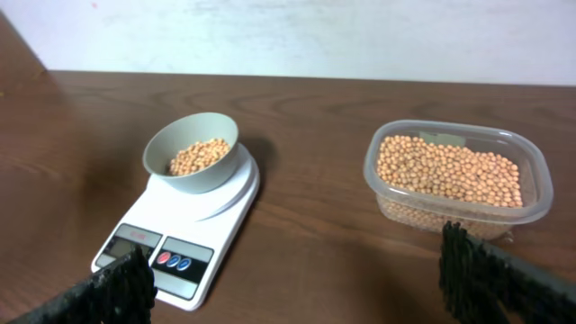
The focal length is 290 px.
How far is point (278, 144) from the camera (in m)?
0.464
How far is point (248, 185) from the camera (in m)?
0.374
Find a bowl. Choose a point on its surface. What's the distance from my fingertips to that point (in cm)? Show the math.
Where the fingertips would meet: pixel (284, 268), depth ≈ 9.5 cm
Bowl: pixel (204, 126), depth ≈ 40.9 cm
Forward = object depth - fingertip depth = 40.9 - 9.5 = 31.4 cm
Right of the fingertips ≈ -11.2 cm
Down from the fingertips ≈ -8.3 cm
Distance = √(forward² + right² + down²) = √(31.4² + (-11.2)² + (-8.3)²) = 34.4 cm
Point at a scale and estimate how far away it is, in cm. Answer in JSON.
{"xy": [181, 224], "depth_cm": 35.2}
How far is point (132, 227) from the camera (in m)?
0.363
